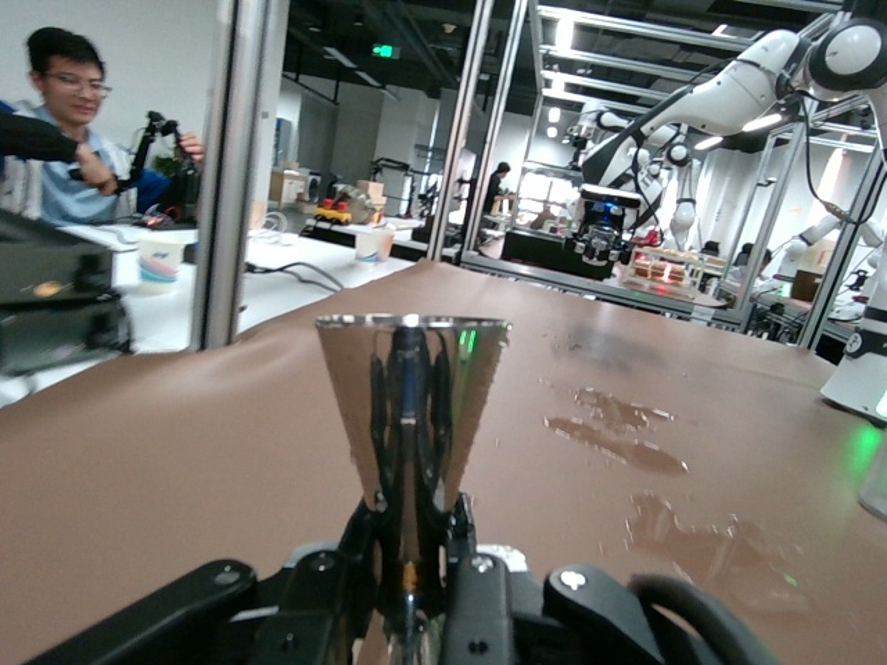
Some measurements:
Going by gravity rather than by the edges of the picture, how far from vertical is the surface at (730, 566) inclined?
89 deg.
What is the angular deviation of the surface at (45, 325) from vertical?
0 deg.
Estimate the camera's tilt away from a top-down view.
76 deg.
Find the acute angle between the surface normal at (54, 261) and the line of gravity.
86 deg.
